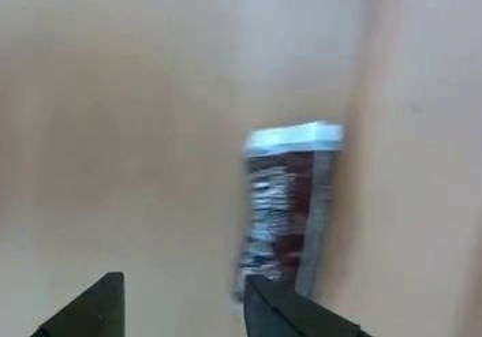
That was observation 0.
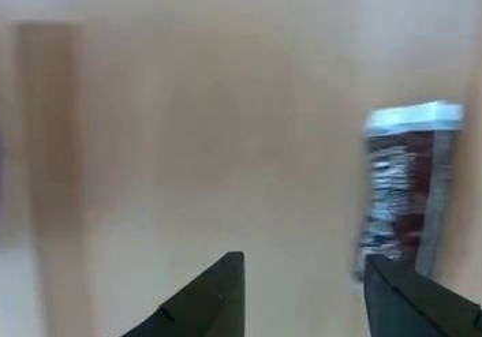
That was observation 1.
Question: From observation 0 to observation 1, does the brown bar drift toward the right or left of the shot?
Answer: right

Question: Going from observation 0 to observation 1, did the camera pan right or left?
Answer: left

